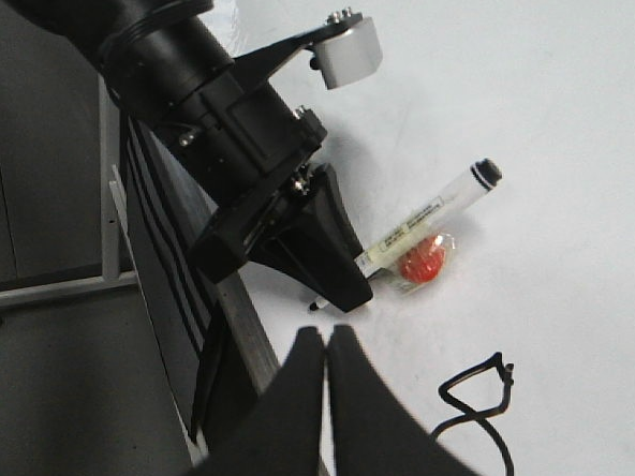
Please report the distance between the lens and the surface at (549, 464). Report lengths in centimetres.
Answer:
23.4 cm
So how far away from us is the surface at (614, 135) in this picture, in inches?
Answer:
10.5 in
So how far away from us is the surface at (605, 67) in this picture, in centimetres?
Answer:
28.2 cm
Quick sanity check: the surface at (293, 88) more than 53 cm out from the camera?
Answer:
no
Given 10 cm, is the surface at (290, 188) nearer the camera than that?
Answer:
no
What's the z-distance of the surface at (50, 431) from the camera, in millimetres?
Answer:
1098 mm
